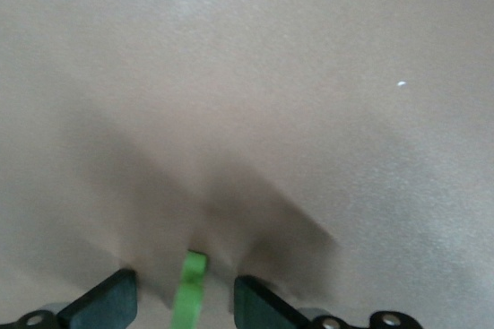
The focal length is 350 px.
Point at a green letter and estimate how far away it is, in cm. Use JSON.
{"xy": [187, 313], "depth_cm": 13.1}
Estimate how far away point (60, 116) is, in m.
0.133
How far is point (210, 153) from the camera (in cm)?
13.1
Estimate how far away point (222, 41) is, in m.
0.121
